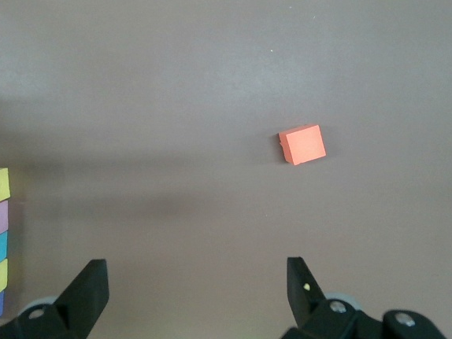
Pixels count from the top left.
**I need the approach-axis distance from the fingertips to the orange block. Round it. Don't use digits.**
Thirty-nine centimetres

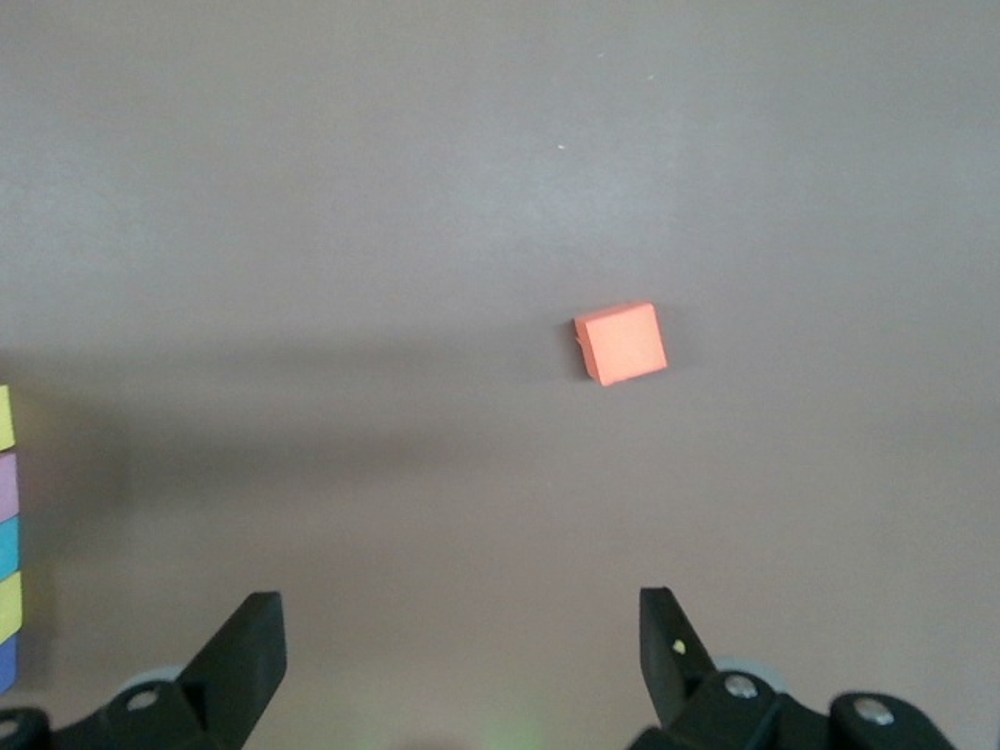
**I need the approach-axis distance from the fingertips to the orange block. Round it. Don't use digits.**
Thirty-seven centimetres

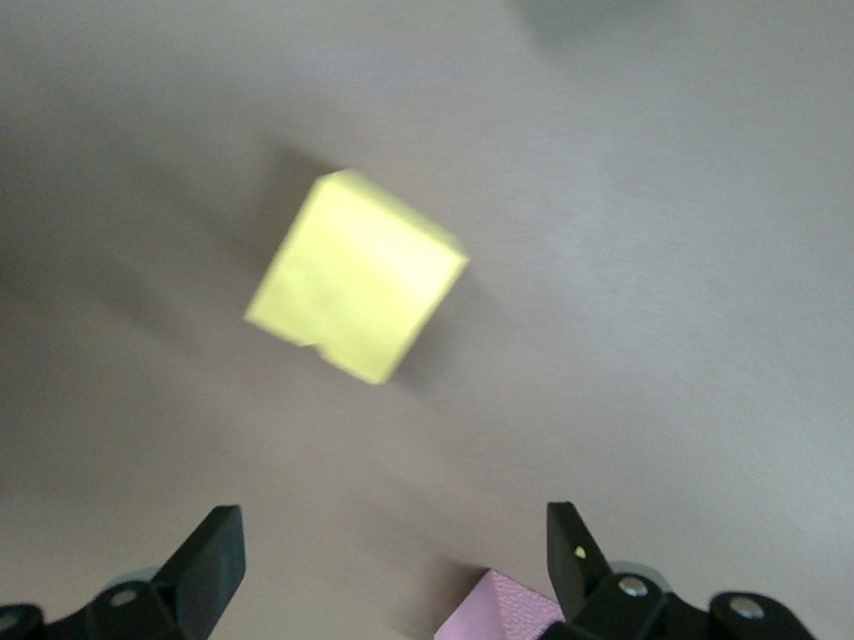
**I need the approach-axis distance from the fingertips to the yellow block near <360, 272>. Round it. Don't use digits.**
Three centimetres

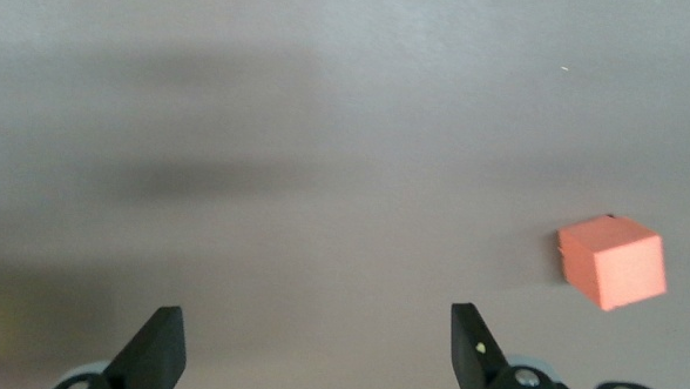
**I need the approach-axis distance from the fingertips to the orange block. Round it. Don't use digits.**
Twenty-two centimetres

